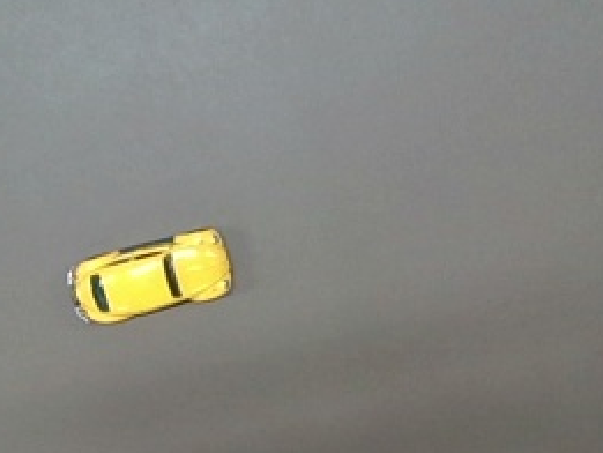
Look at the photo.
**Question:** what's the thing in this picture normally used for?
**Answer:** playing with or collecting

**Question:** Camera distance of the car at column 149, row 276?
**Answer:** 58.9 centimetres

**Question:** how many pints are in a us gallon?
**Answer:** 8 pints

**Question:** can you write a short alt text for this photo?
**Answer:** a small yellow toy car seen from above on a plain grey surface.

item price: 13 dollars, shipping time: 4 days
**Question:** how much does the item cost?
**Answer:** 13 dollars

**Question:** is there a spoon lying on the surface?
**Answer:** no, there's no spoon in view.

